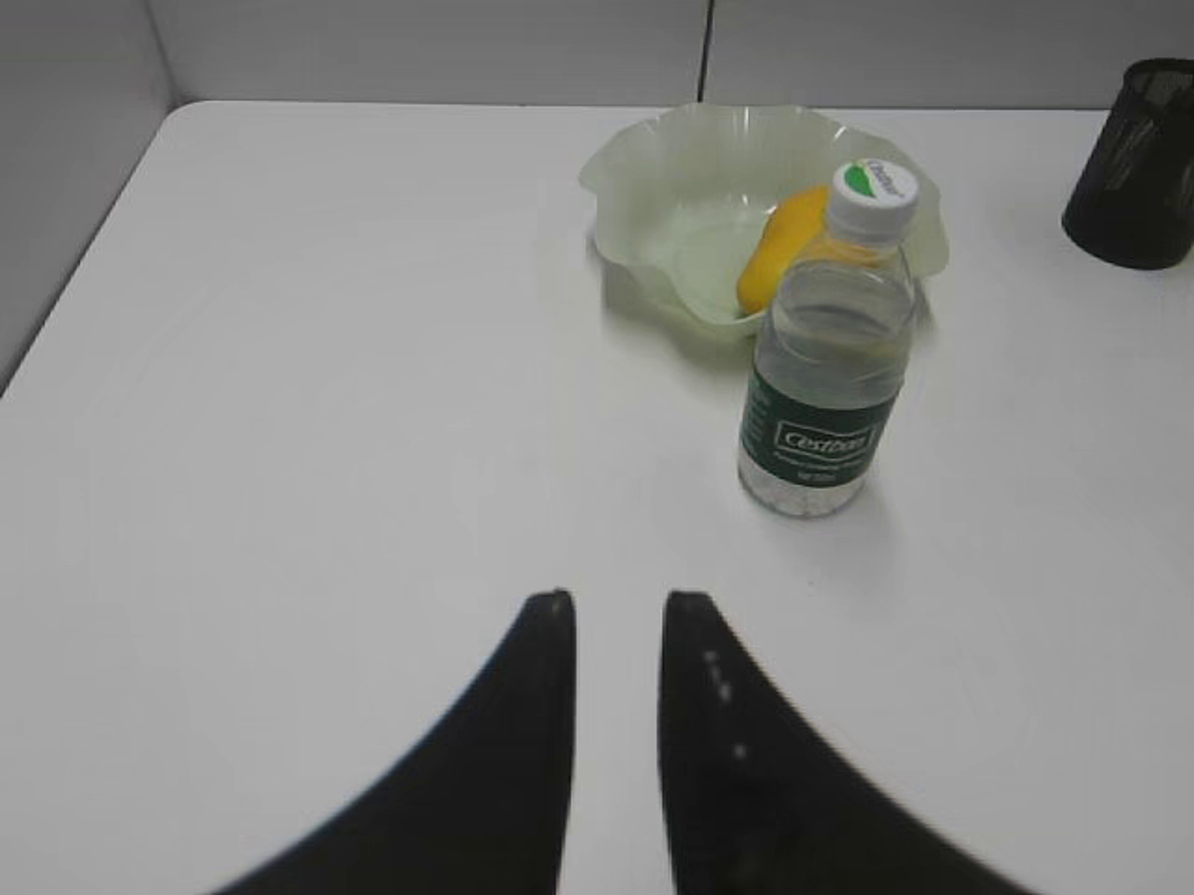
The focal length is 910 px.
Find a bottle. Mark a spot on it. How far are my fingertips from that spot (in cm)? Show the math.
Where the fingertips would meet: at (614, 656), depth ≈ 12.0 cm
Bottle: at (834, 340), depth ≈ 36.1 cm
Ahead = object depth - fingertip depth = 36.1 - 12.0 = 24.1 cm
Right of the fingertips ≈ 9.1 cm
Down from the fingertips ≈ -6.1 cm
Total distance = sqrt(ahead^2 + right^2 + down^2) = sqrt(24.1^2 + 9.1^2 + (-6.1)^2) = 26.5 cm
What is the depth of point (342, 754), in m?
0.350
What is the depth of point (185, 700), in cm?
36.2
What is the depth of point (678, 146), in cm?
59.4
